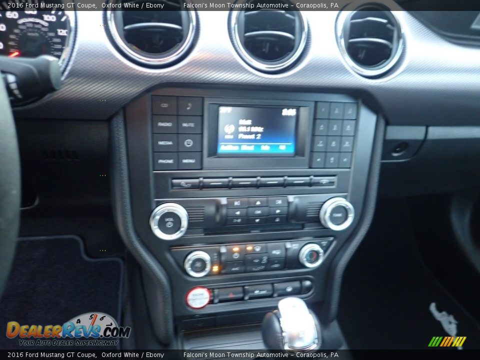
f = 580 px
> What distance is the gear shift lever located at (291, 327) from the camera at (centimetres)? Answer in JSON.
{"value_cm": 59.5}
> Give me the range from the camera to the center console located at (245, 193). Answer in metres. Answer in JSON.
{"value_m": 0.656}
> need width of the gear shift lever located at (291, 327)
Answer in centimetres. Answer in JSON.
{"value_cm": 5.4}
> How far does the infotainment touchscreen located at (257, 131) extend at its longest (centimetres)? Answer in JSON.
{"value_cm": 8.5}
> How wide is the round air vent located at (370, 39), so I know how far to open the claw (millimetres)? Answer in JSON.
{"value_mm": 79}
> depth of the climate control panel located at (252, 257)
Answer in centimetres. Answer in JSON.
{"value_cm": 68.2}
